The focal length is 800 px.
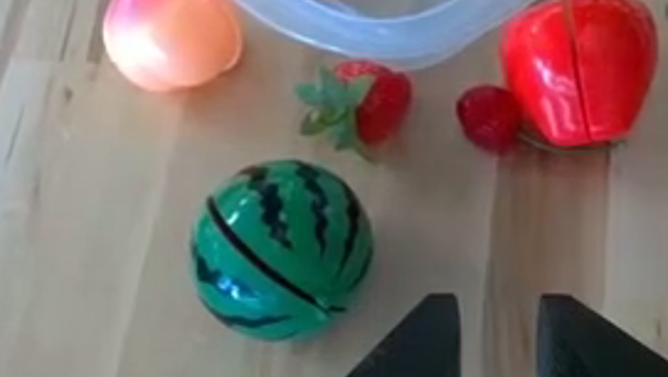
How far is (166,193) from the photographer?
335 mm

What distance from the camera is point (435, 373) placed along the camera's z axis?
79mm

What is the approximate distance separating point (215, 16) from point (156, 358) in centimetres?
13.4

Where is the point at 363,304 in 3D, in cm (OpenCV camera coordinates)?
(1.2, 4.3, 30.0)

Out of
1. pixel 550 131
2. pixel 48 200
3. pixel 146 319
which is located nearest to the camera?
pixel 550 131

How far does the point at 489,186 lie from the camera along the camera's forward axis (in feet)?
1.01

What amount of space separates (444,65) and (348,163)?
59mm

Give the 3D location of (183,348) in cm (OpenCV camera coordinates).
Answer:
(-5.5, 6.0, 30.8)

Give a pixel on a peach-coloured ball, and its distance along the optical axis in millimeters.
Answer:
(171, 28), 322 millimeters

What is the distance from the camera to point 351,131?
0.31m

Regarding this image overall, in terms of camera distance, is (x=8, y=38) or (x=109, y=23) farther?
(x=8, y=38)

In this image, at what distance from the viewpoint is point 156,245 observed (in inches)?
12.89

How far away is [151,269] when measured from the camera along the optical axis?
32.3 centimetres

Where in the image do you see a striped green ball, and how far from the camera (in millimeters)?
(282, 247), 255 millimeters

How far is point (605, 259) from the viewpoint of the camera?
287 mm

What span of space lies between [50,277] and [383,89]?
151 mm

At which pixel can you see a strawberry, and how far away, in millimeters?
(361, 109), 307 millimeters

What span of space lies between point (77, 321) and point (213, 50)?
0.12 metres

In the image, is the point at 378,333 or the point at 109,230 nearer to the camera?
the point at 378,333

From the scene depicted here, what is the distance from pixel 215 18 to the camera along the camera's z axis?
32.5cm
